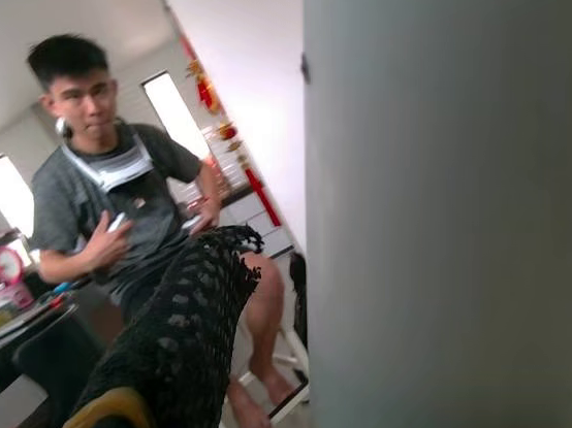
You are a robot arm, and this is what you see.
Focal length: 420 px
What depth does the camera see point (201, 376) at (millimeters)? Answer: ~64 mm
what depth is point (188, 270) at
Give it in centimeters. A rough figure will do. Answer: ~8 cm
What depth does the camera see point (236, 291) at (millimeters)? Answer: ~88 mm
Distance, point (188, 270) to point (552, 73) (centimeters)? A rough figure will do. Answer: ~7 cm
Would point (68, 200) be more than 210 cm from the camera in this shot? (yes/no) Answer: No
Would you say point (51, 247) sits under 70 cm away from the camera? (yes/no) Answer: No
